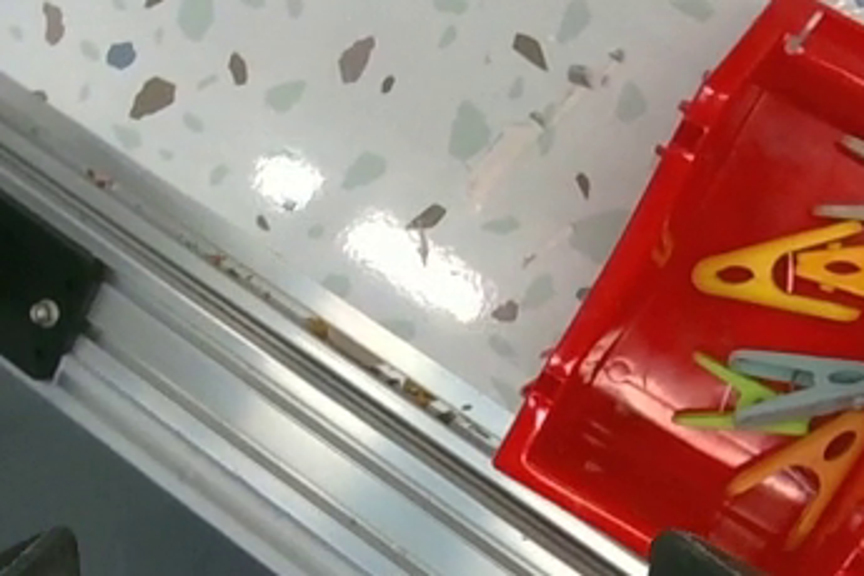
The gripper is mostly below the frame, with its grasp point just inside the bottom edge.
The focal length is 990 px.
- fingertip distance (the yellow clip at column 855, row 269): 268 mm
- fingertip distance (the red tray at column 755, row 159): 274 mm
